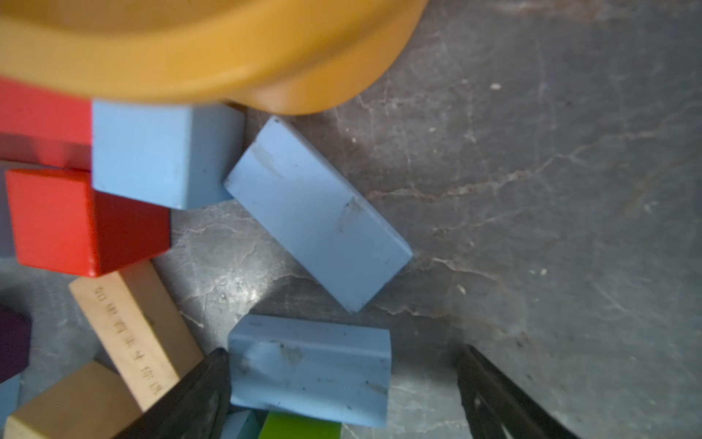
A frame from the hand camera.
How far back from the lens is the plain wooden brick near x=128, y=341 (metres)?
Approximately 0.097m.
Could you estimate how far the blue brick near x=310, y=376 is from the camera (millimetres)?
Somewhere near 88mm.
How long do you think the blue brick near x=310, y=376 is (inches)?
2.3in, roughly.
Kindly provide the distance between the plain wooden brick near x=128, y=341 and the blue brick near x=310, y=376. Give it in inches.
About 2.9in.
